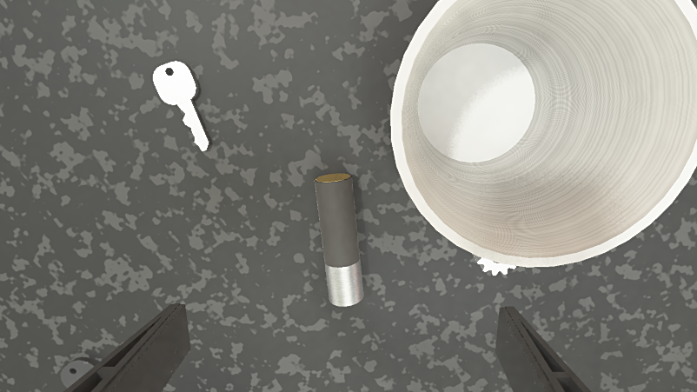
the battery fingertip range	6.8cm
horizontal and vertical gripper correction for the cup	8.8cm right / 6.2cm up
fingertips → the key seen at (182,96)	13.5cm
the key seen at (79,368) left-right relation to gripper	left
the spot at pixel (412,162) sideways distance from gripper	2.2cm right
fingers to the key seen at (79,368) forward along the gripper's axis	8.2cm
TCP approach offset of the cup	6.7cm
